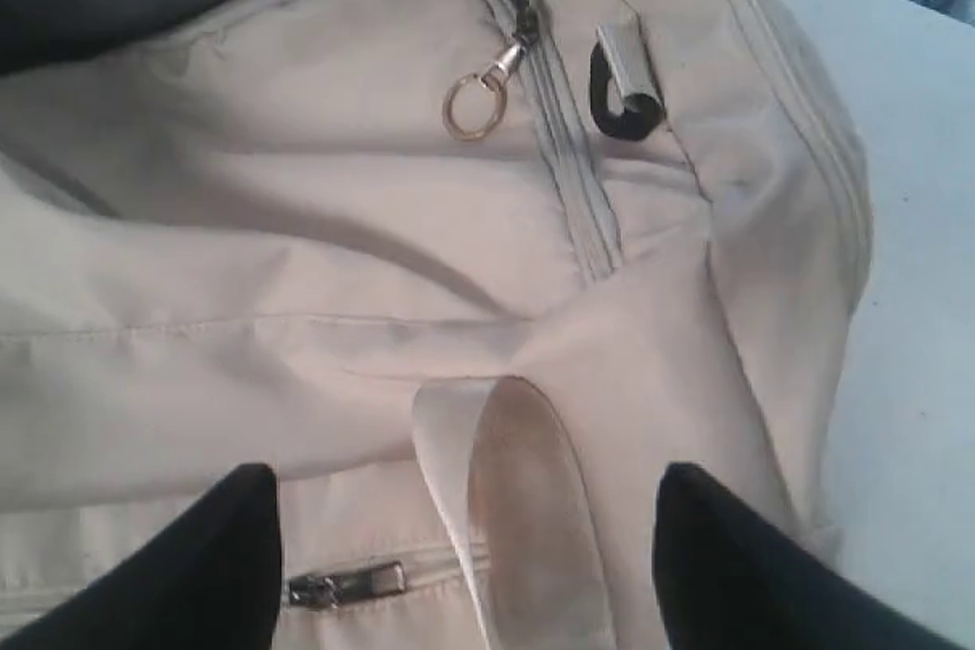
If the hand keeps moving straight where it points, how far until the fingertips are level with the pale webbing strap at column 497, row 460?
Still 142 mm.

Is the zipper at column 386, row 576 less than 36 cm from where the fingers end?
yep

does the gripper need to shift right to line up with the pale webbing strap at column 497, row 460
yep

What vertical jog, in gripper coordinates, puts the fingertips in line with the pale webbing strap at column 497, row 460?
It's 77 mm down in the gripper's frame.

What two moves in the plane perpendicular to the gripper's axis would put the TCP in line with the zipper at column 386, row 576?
Shift 26 mm left and 109 mm down.

